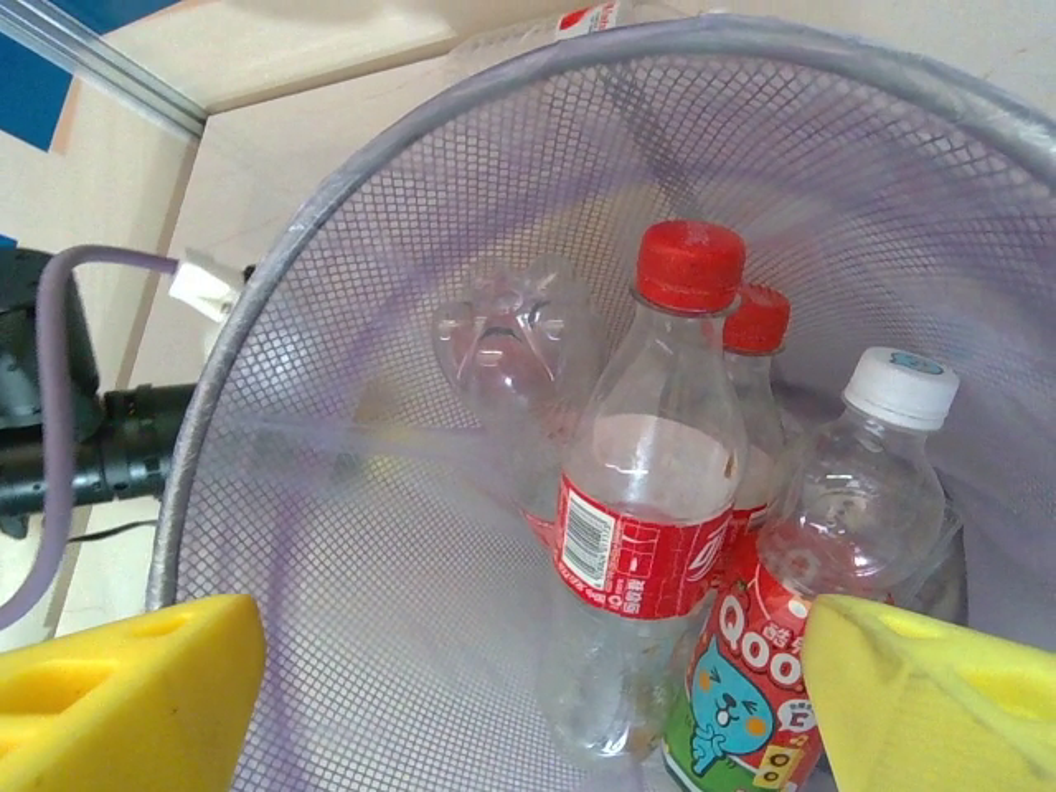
Swiping on a touchscreen showing this image from the white-capped bottle seen at column 867, row 497 straight over to the red-capped bottle seen at column 650, row 497, would the swipe go right or left? Answer: Left
Turned upside down by a half turn, would the image show the bin seen at column 330, row 497 in its right half? Answer: Yes
Reading the photo right to left like a line of Arabic text, do you come to the bin seen at column 330, row 497 before or after the photo's centre? Answer: After
To push the white-capped bottle seen at column 867, row 497 out of the shot without it ever being centred, should the camera turn right or left? Answer: Left
